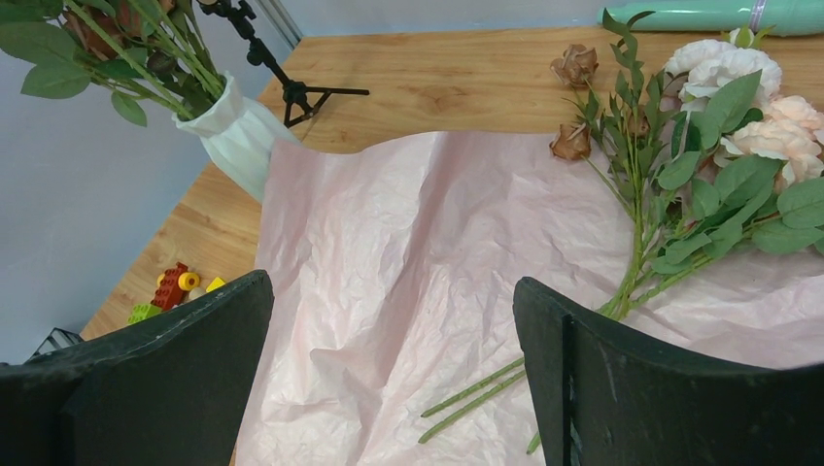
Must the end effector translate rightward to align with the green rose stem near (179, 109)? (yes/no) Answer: No
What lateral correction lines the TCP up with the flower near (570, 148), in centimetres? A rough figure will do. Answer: Right: 18 centimetres
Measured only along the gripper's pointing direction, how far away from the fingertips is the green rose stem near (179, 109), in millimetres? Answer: 237 millimetres
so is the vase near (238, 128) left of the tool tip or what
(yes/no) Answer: Yes
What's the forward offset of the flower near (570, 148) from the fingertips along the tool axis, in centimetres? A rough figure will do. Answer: 27 centimetres
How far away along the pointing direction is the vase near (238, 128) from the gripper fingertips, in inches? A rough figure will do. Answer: 9 inches
